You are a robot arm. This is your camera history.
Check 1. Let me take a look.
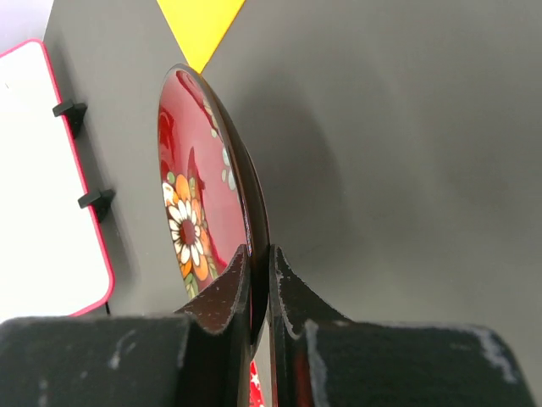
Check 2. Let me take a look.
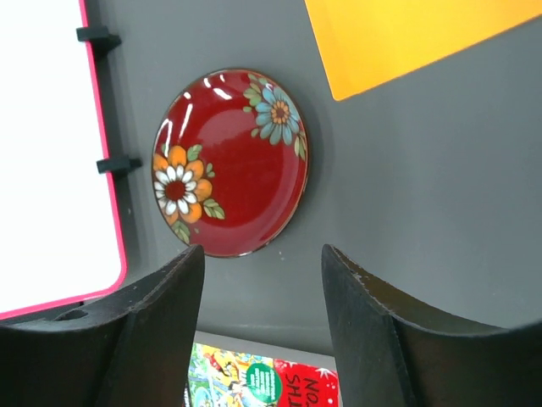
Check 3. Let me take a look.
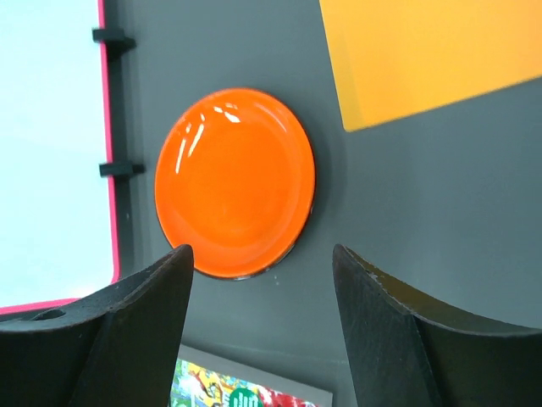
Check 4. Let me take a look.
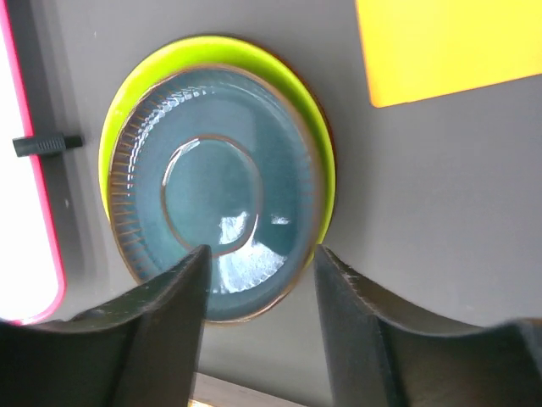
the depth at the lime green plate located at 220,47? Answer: 17.5 cm
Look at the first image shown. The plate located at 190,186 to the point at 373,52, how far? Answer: 12.9 cm
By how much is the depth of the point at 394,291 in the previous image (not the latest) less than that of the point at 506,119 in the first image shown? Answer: 4.7 cm
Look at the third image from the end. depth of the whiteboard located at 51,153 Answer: 32.3 cm
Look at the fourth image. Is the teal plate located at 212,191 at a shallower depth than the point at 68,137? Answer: Yes
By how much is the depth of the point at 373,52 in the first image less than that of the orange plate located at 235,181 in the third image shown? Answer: 10.3 cm
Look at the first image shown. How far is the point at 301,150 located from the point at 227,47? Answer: 10.8 cm
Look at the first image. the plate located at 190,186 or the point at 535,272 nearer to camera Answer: The point at 535,272
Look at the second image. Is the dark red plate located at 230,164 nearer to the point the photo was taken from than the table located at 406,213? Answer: No
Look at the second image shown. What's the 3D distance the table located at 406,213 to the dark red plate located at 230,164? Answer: 14.7 cm
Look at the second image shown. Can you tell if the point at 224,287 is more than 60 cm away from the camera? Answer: No
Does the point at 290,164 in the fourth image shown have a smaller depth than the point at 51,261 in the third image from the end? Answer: Yes
